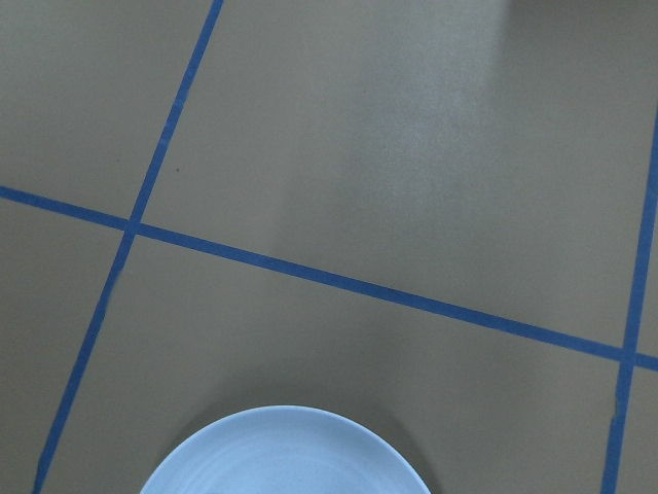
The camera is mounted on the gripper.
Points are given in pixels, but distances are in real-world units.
The Euclidean distance from point (534, 30) to point (166, 266) measures 37.6 centimeters.
The camera sees point (239, 62) at a depth of 42.5 centimeters.
Point (426, 262) sits 37.8 centimeters from the camera.
Measured in 3D, the distance from point (426, 262) to point (376, 149) is 10.4 centimeters.
Point (166, 266) appears at a camera distance of 38.8 centimeters.
The z-distance from the camera to point (376, 149) is 40.0 centimeters.
The segment joining point (7, 177) and point (239, 62) has a length of 22.5 centimeters.
From the viewpoint of this photo, point (7, 177) is 41.2 centimeters away.
